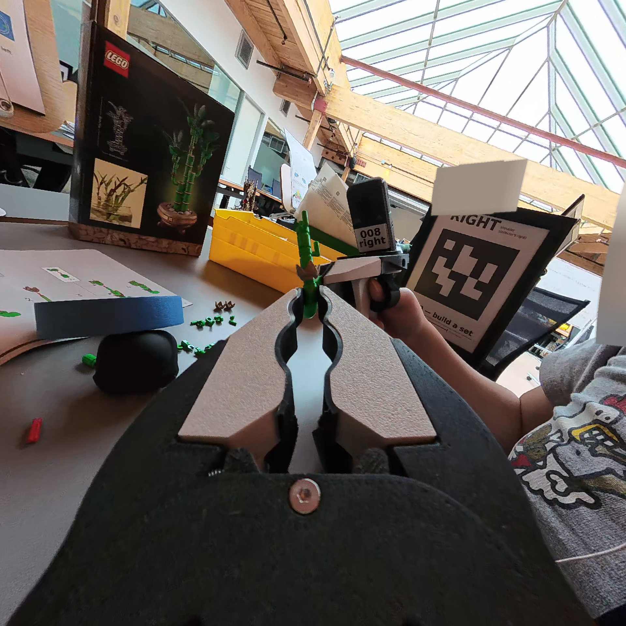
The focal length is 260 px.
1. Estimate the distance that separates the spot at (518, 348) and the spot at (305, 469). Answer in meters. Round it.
roughly 1.21 m
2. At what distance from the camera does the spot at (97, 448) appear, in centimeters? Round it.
roughly 16 cm
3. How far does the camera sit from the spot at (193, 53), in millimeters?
roughly 4255 mm
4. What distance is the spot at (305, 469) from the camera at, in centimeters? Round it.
roughly 21 cm
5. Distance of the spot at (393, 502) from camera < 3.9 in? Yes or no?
yes
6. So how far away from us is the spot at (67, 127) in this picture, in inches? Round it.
roughly 58 in
